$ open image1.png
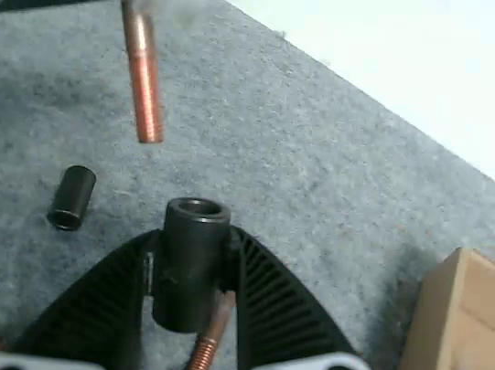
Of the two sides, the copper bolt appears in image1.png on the left.
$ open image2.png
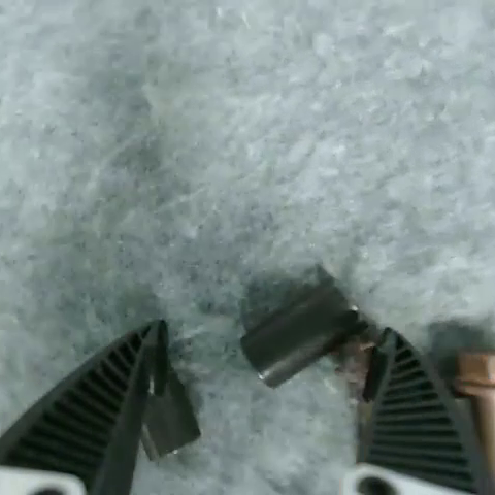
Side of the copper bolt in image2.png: right.
